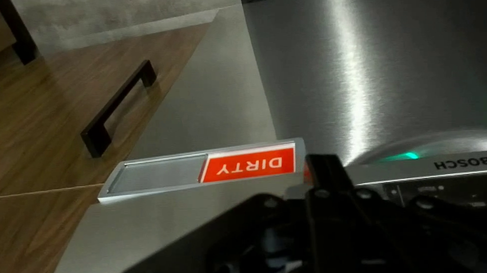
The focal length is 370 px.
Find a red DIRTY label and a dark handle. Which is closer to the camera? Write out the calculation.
Red DIRTY label: at (254, 162), depth ≈ 30.5 cm
Dark handle: at (94, 135), depth ≈ 41.8 cm
Comparison: 30.5 < 41.8
Answer: red DIRTY label
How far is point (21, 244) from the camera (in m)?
0.32
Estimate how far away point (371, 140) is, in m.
0.31
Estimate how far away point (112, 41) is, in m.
0.89
